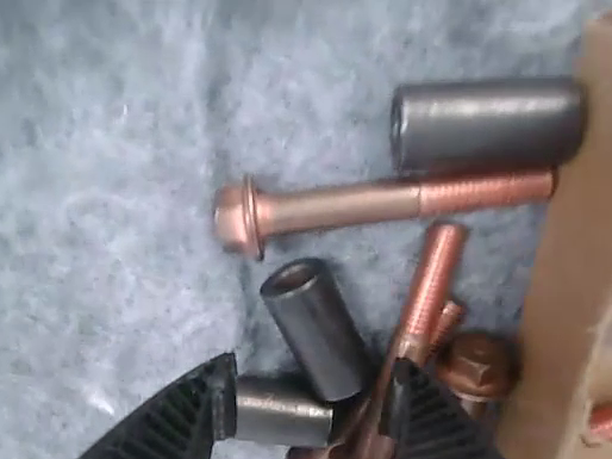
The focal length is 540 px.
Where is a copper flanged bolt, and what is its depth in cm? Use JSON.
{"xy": [475, 364], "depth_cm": 13.9}
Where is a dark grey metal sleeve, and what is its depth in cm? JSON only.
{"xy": [512, 124], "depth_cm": 11.4}
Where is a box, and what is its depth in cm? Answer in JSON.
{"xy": [589, 316], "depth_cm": 10.7}
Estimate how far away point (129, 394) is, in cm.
15.8
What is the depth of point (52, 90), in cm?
12.2
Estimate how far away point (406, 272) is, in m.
0.140
